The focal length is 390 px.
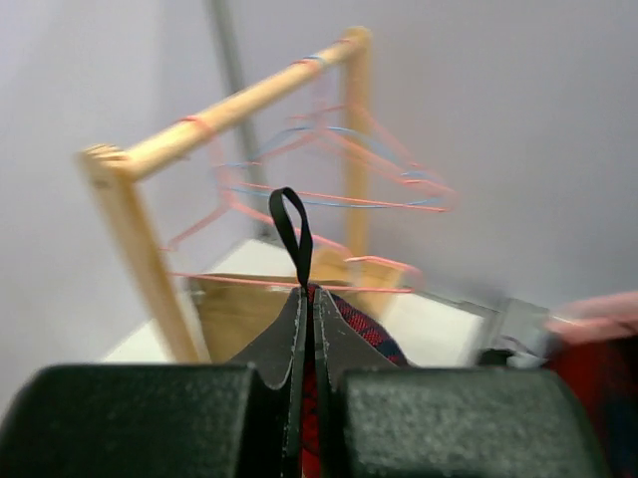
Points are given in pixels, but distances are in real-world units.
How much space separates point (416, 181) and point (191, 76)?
0.56 metres

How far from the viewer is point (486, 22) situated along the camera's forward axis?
635 mm

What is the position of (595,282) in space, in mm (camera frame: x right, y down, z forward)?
(552, 80, 772)

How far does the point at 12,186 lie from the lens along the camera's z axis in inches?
25.51

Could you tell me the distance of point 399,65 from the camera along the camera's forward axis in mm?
757

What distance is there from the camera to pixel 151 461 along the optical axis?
0.094 ft

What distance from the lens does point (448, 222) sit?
0.90 m

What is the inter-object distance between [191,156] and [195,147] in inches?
23.00

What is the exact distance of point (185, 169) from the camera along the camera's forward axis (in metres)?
0.93

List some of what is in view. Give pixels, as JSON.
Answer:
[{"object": "little plaid cloth", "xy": [354, 321]}]

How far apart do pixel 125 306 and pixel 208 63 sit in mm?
599

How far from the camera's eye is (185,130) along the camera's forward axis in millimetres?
376

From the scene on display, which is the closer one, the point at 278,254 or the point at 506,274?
the point at 506,274

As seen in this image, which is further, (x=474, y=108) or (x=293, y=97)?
(x=293, y=97)

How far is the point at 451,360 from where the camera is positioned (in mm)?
783

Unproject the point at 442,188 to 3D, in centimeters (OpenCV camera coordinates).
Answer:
(26.5, -11.8, 84.6)

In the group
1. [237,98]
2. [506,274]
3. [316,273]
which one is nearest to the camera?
[237,98]

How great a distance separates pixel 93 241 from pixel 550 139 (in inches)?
35.22
